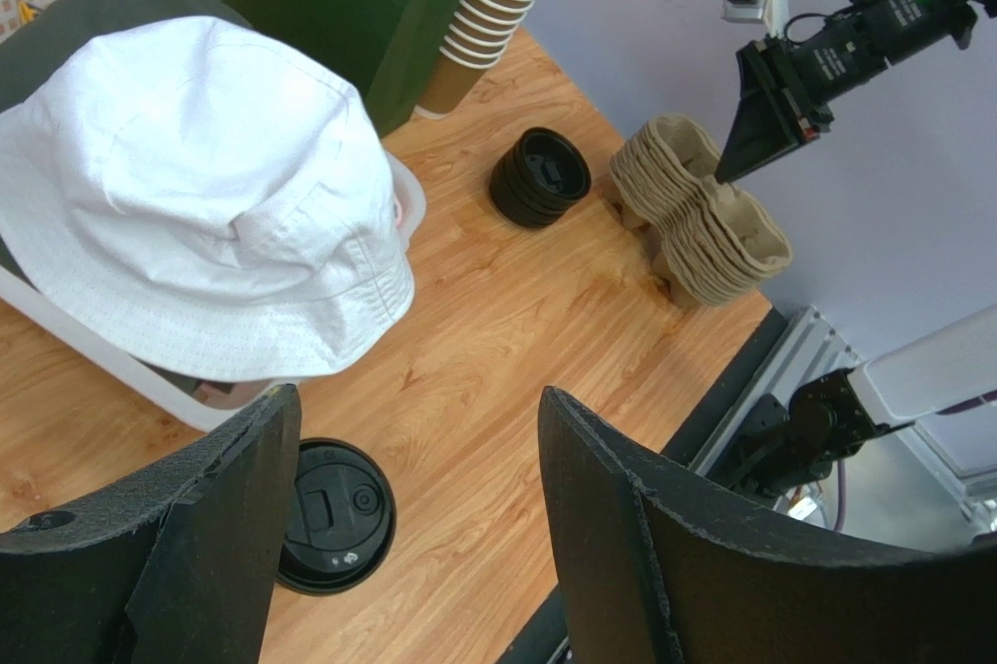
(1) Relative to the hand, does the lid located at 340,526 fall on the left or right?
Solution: The lid located at 340,526 lies to the gripper's left.
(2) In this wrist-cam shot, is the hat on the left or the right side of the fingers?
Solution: Horizontally, the hat is offset from the gripper to the left.
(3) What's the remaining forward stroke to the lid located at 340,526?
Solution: Projected onto the approach axis, the distance from the fingertips to the lid located at 340,526 comes to 6.1 centimeters.
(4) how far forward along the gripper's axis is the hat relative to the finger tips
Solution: Moving straight along its axis, the tool tip reaches the level of the hat after 19.6 centimeters.
